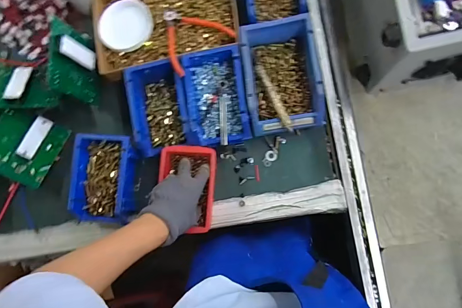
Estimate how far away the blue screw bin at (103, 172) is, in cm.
59.6
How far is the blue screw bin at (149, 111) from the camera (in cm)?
59.4
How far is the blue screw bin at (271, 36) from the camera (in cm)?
56.2
